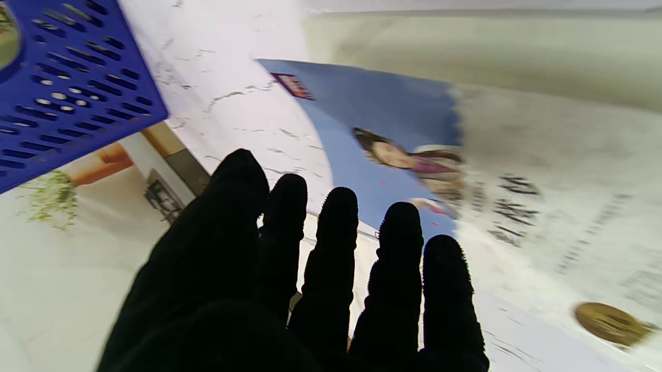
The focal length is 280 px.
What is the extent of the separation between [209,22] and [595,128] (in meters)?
0.287

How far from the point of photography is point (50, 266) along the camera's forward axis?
555 mm

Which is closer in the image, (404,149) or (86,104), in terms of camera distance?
(404,149)

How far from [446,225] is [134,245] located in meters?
0.654

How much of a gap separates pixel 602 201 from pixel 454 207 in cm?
6.7

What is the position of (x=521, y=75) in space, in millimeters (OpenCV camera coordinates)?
(80, -48, 111)

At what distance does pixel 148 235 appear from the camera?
0.629m

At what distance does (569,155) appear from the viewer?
114 mm

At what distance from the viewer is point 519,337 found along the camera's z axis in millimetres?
194

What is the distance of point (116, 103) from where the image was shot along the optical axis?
45.1 cm

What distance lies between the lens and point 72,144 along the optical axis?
1.442 ft

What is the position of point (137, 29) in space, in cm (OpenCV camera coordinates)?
(-25.9, -23.6, 39.7)

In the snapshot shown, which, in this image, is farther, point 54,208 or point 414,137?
point 54,208

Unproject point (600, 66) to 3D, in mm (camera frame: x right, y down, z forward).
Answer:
(95, -44, 93)

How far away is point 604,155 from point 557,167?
0.016 metres

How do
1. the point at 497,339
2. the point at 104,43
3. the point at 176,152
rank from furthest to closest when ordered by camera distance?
the point at 176,152, the point at 104,43, the point at 497,339

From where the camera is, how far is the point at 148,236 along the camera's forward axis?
629 mm

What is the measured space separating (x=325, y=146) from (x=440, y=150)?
0.330ft

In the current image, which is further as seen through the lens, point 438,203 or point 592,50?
point 438,203

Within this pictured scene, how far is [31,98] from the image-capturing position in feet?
1.240

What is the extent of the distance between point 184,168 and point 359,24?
689 millimetres

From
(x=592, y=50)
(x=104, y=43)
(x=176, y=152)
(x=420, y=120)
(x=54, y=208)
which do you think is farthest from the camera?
(x=176, y=152)

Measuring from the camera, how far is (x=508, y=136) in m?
0.127
